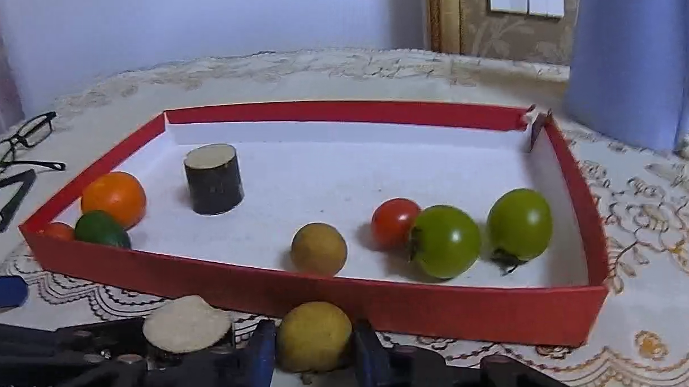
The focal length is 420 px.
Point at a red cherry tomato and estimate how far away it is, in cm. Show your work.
Position in the image: (391, 221)
Edge pixels: (381, 249), (403, 198)
Size in pixels = √((403 − 381)² + (249 − 198)²) = 56 px
Physical size ≈ 2.8 cm
Depth = focal length × physical size / size in pixels = 420 × 2.8 / 56 = 21.0 cm
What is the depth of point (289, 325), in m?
0.135
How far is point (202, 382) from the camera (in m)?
0.080
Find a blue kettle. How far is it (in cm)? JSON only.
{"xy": [639, 81], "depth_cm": 26.6}
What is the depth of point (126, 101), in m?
0.541
